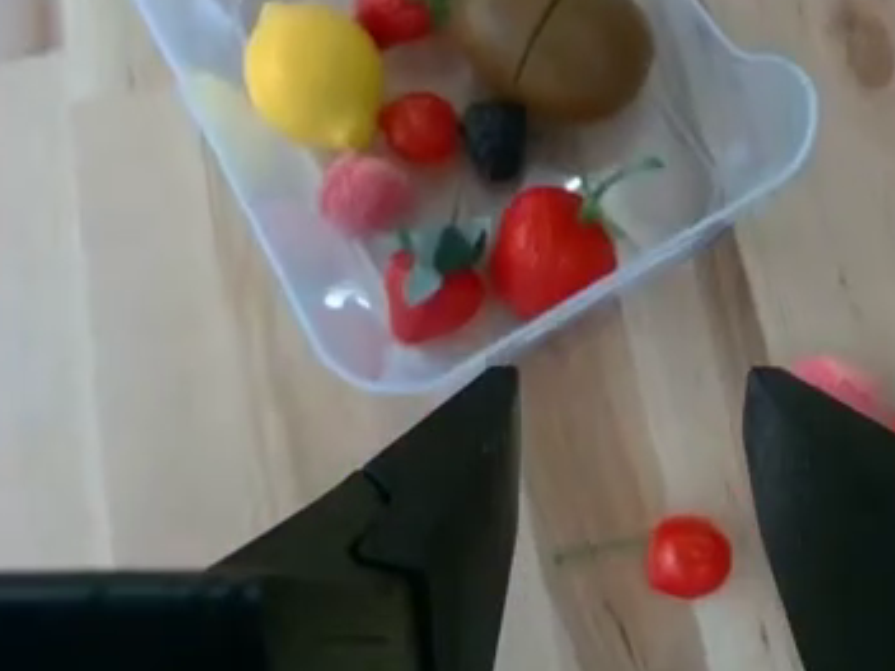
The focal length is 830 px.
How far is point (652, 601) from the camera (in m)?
0.252
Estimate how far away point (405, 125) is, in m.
0.265
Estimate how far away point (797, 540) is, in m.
0.088
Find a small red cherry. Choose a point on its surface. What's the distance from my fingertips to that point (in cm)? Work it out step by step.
Where the fingertips would meet: pixel (650, 411), depth ≈ 11.0 cm
Small red cherry: pixel (687, 555), depth ≈ 23.7 cm
Forward = object depth - fingertip depth = 23.7 - 11.0 = 12.7 cm
Right of the fingertips ≈ 2.3 cm
Down from the fingertips ≈ 6.4 cm
Total distance = sqrt(forward^2 + right^2 + down^2) = sqrt(12.7^2 + 2.3^2 + 6.4^2) = 14.4 cm
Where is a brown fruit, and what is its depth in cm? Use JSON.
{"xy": [563, 36], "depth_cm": 24.5}
